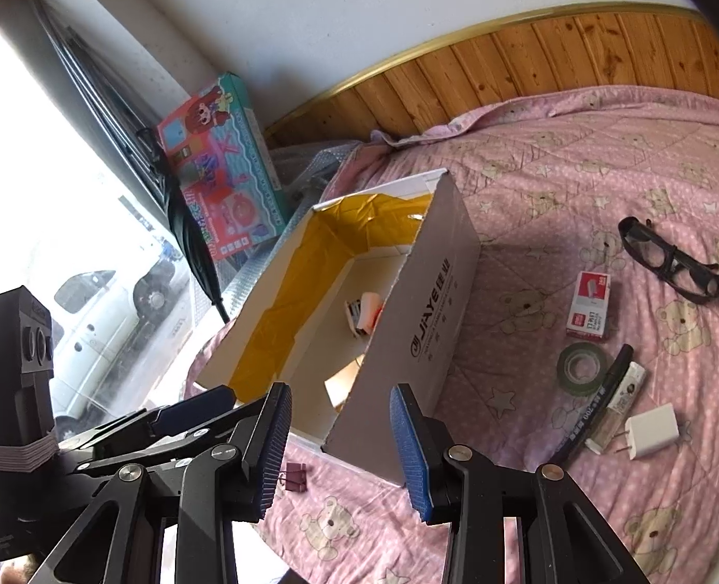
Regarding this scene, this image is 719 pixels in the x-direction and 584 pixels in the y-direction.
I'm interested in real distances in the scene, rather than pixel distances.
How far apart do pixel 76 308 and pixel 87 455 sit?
4696mm

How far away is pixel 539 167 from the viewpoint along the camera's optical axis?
425 mm

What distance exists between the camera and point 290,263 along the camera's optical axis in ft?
1.437

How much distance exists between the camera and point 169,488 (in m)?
0.060

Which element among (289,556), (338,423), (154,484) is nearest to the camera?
(154,484)

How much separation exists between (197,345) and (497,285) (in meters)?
0.644

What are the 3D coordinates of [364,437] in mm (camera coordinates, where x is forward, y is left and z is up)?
(200, -5, -98)

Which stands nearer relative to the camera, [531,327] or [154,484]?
[154,484]

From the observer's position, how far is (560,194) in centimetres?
36.9

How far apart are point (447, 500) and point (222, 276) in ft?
3.017

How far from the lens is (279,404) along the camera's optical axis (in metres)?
0.103

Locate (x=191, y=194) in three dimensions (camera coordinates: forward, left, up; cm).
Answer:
(78.8, 47.1, 28.6)

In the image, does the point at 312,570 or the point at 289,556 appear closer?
the point at 312,570

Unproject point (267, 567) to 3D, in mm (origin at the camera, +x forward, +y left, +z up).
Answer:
(238, 93, -298)

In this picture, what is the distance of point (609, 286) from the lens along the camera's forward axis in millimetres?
237

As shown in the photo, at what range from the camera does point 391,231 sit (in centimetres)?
44.5

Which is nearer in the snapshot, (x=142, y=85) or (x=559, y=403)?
(x=559, y=403)

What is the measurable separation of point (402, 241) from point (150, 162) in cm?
81.1

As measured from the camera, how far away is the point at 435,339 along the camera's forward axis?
0.279m

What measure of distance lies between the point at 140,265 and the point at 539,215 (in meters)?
4.923

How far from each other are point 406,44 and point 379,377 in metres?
0.686

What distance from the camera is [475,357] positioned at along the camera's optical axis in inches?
11.73

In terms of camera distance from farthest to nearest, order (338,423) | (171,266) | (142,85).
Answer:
(171,266) > (142,85) > (338,423)
